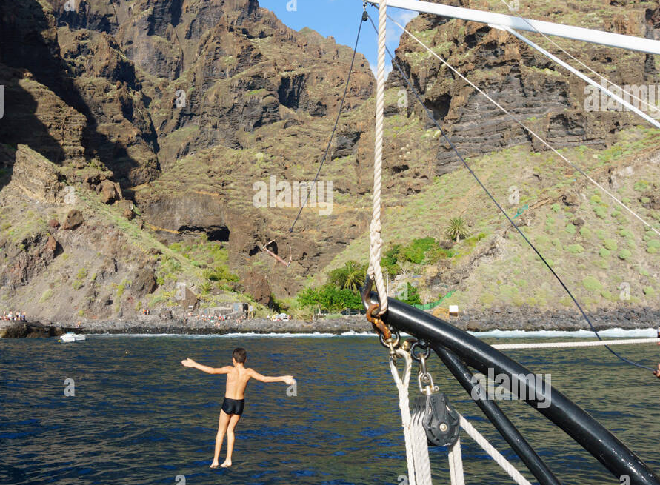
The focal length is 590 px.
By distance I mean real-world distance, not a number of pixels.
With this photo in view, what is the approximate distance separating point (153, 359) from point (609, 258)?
196 feet

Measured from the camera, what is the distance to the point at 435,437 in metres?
4.37

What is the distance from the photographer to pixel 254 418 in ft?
59.3

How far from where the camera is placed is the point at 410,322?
4729 mm

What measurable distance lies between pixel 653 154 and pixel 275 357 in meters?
66.1

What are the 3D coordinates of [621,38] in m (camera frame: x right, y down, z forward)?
(2.80, -1.97, 5.84)

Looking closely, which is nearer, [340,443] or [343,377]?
[340,443]

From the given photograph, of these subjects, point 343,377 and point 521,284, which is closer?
point 343,377

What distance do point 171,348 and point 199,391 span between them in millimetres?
27730

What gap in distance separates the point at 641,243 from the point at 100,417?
74.9 meters

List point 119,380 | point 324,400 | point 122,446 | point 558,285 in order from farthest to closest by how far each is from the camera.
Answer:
point 558,285, point 119,380, point 324,400, point 122,446

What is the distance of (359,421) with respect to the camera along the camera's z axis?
17.5m

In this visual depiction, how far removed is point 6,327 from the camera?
60.8 m

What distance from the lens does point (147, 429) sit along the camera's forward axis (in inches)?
636

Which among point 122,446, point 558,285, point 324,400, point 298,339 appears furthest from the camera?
point 558,285

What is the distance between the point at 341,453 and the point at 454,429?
968cm

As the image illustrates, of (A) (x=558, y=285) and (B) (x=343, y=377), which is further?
(A) (x=558, y=285)

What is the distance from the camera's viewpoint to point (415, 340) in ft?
15.9

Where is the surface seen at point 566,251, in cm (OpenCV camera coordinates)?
(3048, 112, 7873)

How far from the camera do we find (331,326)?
76.0 meters

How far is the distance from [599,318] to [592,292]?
6.00m

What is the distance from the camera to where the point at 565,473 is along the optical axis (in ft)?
38.8

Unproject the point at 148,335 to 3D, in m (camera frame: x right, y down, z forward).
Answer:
(-21.23, 10.90, 67.95)
